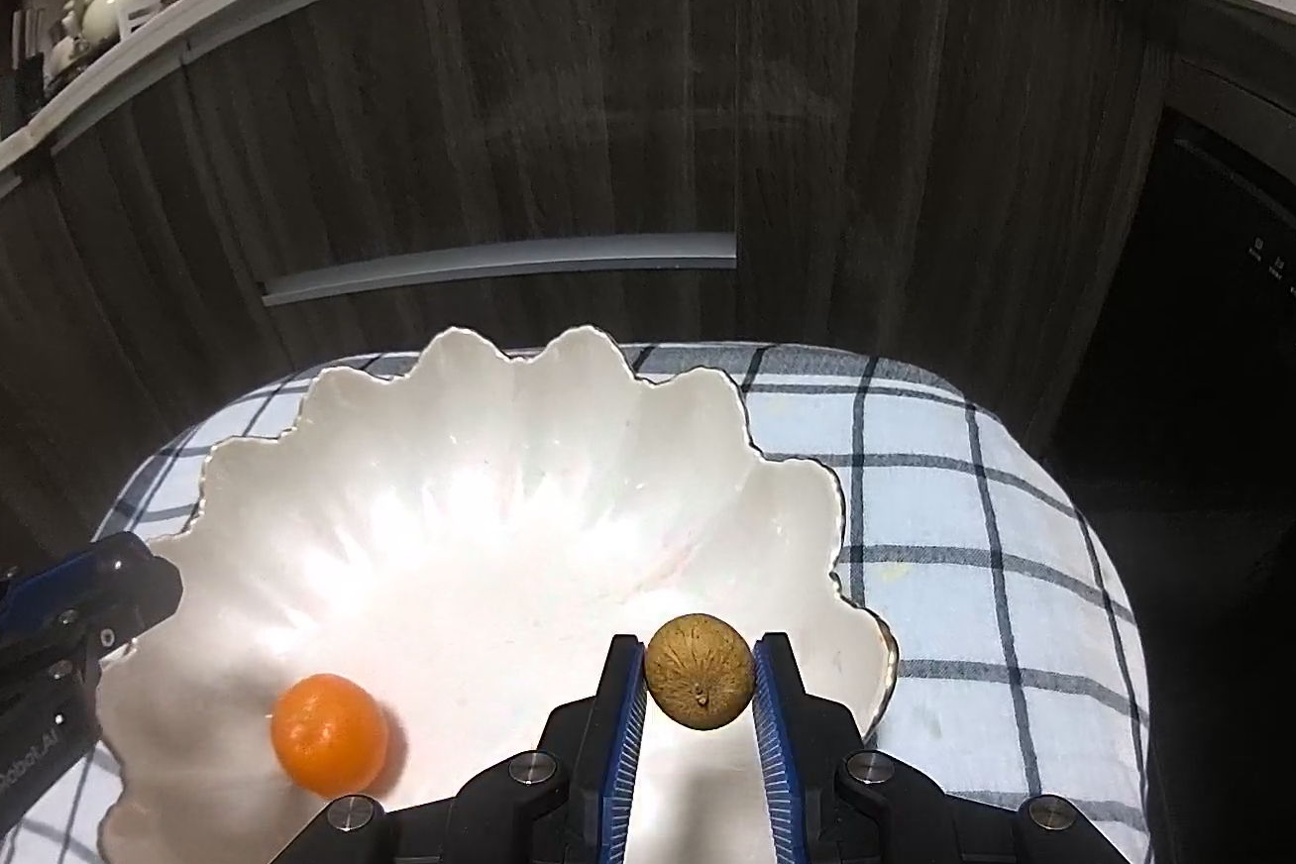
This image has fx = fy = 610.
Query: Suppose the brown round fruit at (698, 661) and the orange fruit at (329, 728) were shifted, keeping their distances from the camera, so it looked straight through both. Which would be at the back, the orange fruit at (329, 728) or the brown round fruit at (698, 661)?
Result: the orange fruit
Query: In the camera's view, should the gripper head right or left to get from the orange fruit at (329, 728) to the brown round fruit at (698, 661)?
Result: right
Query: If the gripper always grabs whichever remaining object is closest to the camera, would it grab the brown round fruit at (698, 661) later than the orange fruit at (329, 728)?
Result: no
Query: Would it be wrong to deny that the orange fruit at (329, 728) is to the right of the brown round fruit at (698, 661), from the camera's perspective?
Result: no
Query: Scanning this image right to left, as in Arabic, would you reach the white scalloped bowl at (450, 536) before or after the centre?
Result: after
